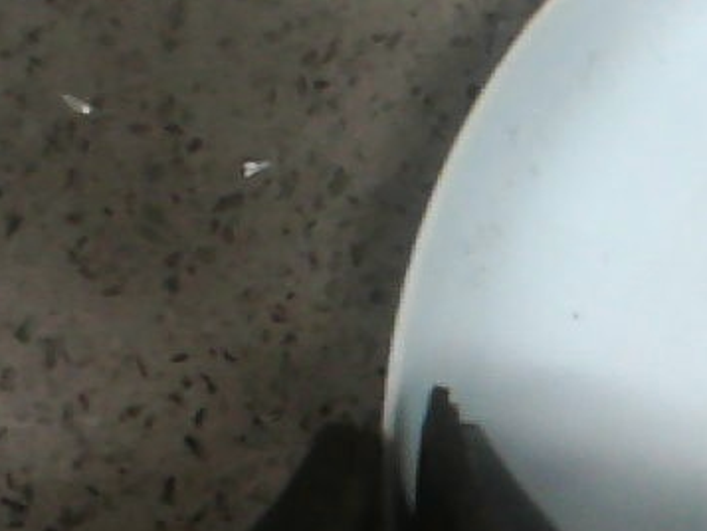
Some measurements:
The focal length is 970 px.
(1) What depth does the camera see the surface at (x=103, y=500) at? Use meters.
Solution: Roughly 0.130 m
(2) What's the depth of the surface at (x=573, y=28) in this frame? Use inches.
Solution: Roughly 5.7 in
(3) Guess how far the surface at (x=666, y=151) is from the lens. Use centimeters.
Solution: Roughly 15.0 cm
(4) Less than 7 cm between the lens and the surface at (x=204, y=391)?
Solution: No
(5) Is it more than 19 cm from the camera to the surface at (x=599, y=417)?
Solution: No
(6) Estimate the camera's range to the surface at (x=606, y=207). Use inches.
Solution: Roughly 5.8 in
